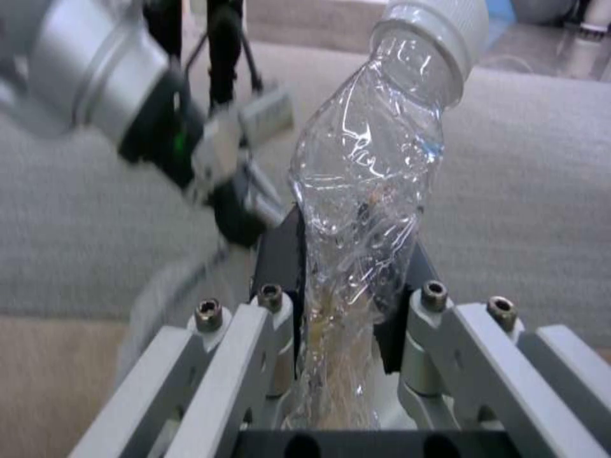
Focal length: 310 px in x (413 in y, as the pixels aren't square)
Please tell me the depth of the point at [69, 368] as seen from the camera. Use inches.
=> 22
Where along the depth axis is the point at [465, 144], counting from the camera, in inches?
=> 55
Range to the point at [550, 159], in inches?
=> 53
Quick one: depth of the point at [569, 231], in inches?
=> 39
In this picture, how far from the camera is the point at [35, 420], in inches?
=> 20
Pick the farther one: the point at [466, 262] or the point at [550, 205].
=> point at [550, 205]
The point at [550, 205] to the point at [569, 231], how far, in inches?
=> 5
